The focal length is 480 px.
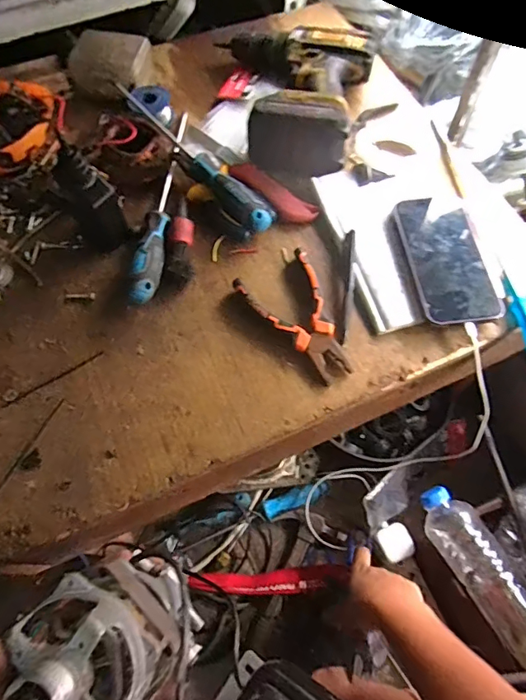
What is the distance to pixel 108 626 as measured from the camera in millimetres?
273

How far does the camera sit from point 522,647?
1.795ft

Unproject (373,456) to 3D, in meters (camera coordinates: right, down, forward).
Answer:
(0.160, 0.154, 0.697)

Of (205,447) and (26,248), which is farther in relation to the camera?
(26,248)

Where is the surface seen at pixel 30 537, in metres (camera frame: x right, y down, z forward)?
(-0.201, 0.162, 0.416)

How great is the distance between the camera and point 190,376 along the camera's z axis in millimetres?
483

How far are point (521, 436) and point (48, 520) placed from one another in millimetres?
626

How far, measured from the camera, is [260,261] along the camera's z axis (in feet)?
1.78

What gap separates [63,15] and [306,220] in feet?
1.49

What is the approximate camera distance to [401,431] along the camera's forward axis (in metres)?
0.71

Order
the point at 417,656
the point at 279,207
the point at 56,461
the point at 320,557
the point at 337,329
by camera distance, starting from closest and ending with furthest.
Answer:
the point at 417,656 < the point at 56,461 < the point at 337,329 < the point at 279,207 < the point at 320,557

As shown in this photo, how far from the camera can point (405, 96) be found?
66.4cm

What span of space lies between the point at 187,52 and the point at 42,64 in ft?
0.66

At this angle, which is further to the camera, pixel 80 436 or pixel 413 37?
pixel 413 37

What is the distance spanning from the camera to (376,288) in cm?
51.2

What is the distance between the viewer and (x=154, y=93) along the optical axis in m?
0.62

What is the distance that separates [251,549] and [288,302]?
395 millimetres

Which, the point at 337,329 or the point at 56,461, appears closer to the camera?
the point at 56,461

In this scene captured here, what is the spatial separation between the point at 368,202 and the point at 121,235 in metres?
0.29

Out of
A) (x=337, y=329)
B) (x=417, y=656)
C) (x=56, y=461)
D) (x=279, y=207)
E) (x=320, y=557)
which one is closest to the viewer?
(x=417, y=656)

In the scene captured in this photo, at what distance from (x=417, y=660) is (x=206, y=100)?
0.68 m

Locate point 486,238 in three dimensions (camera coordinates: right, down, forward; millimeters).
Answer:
(254, -127, 549)

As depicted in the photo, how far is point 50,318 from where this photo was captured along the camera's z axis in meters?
0.51
